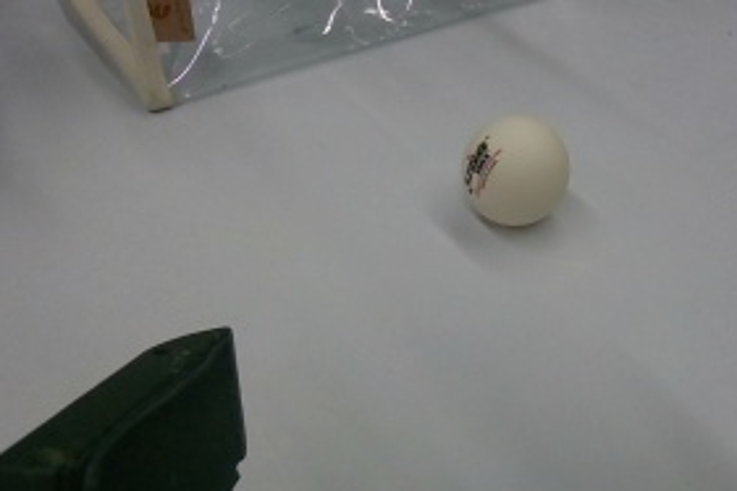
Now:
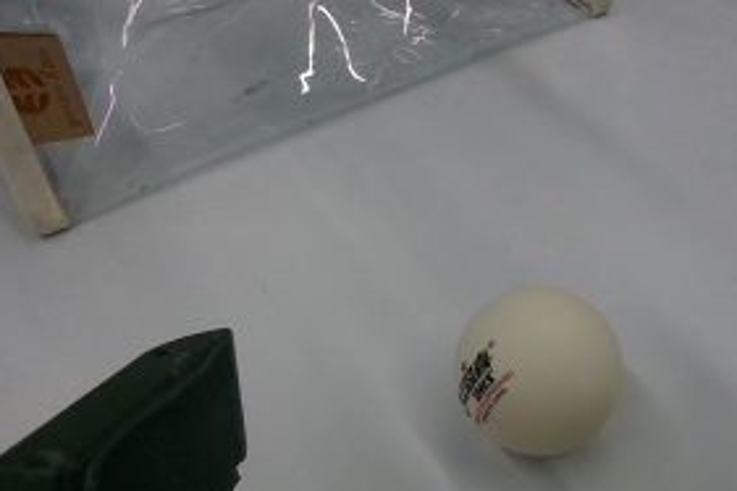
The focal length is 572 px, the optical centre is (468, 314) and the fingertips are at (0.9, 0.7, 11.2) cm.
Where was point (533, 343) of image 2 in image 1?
[514, 141]
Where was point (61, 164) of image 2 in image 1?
[171, 58]
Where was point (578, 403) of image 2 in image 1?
[541, 186]
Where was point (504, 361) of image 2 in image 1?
[496, 145]
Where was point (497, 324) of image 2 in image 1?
[491, 129]
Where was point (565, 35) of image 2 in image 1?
[534, 7]
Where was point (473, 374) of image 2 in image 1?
[475, 157]
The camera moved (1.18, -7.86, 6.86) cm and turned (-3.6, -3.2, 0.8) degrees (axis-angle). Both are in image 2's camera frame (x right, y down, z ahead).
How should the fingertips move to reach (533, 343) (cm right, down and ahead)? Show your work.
Match in image 1: (514, 141)
Lens distortion: small
Corrected for the turn = (514, 141) rotated by (3.6, 3.2, -0.8) degrees = (545, 99)
Parallax in y = 99 - 343 = -244 px
Pixels from centre = 99 - 314 = -215 px
Depth = (focal length * move down - pixels from centre * move ahead) / parallax = (572 * (-7.86) - (-215) * 6.86) / (-244) = (-4495.92 - (-1474.9)) / (-244) = -3021.02 / (-244) = 12.4 cm
Right of the camera = (x - centre x) * depth / focal length = (533 - 468) * 12.4 / 572 = 1.4 cm
Down from the camera = (y - centre y) * depth / focal length = (343 - 314) * 12.4 / 572 = 0.6 cm
From the fingertips = (right, down, depth) - fingertips = (1.4, 0.6, 12.4) - (0.9, 0.7, 11.2) = (0.5, -0.1, 1.2) cm
Between the fingers? maybe
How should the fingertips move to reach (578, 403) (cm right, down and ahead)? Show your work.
Match in image 1: (541, 186)
Lens distortion: small
Corrected for the turn = (541, 186) rotated by (3.6, 3.2, -0.8) degrees = (573, 145)
Parallax in y = 145 - 403 = -258 px
Pixels from centre = 145 - 314 = -169 px
Depth = (focal length * move down - pixels from centre * move ahead) / parallax = (572 * (-7.86) - (-169) * 6.86) / (-258) = (-4495.92 - (-1159.34)) / (-258) = -3336.58 / (-258) = 12.9 cm
Right of the camera = (x - centre x) * depth / focal length = (578 - 468) * 12.9 / 572 = 2.5 cm
Down from the camera = (y - centre y) * depth / focal length = (403 - 314) * 12.9 / 572 = 2.0 cm
From the fingertips = (right, down, depth) - fingertips = (2.5, 2.0, 12.9) - (0.9, 0.7, 11.2) = (1.6, 1.3, 1.7) cm
Between the fingers? maybe
